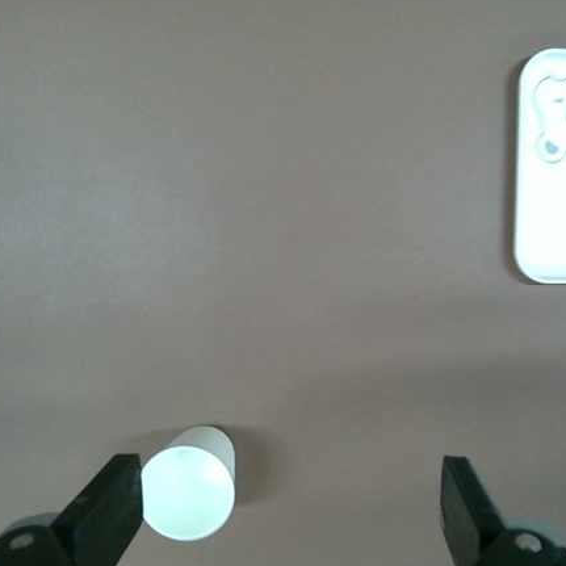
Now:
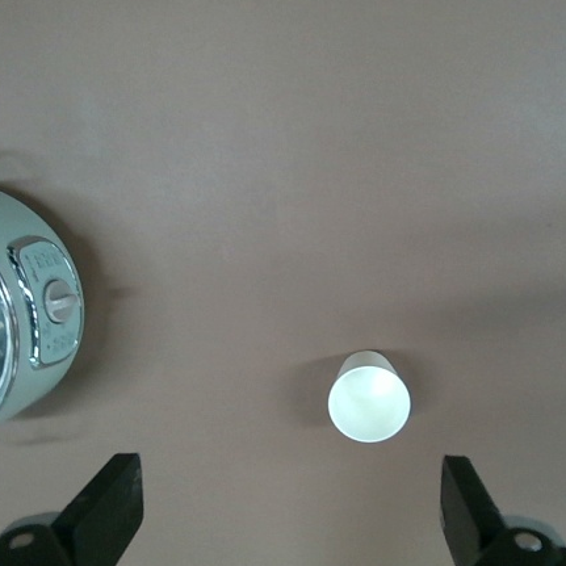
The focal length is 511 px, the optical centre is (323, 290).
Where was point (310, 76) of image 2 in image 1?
[162, 115]
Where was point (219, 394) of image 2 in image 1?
[27, 468]
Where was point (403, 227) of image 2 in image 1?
[256, 288]
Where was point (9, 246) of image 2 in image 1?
out of view
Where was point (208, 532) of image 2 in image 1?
out of view
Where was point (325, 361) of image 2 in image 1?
[157, 435]
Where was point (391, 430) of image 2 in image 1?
[212, 525]
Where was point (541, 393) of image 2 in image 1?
[403, 484]
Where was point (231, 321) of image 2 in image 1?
[49, 381]
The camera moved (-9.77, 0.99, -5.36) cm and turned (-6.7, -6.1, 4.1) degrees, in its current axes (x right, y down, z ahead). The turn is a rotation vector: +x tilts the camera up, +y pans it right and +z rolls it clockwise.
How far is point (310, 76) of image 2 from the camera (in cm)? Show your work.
Match in image 1: (162, 115)
Lens distortion: small
With the camera's turn undone = (162, 115) rotated by (6.7, 6.1, -4.1) degrees = (200, 62)
Disparity in x = 200 - 310 = -110 px
Pixels from centre = 200 - 323 = -123 px
Depth = (focal length * move right - pixels from centre * move ahead) / disparity = (511 * (-9.77) - (-123) * (-5.36)) / (-110) = (-4992.47 - 659.28) / (-110) = -5651.75 / (-110) = 51.4 cm
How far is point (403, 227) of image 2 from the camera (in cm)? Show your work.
Match in image 1: (256, 288)
Lens distortion: small
With the camera's turn undone = (256, 288) rotated by (6.7, 6.1, -4.1) degrees = (308, 231)
Disparity in x = 308 - 403 = -95 px
Pixels from centre = 308 - 323 = -15 px
Depth = (focal length * move right - pixels from centre * move ahead) / disparity = (511 * (-9.77) - (-15) * (-5.36)) / (-95) = (-4992.47 - 80.4) / (-95) = -5072.87 / (-95) = 53.4 cm
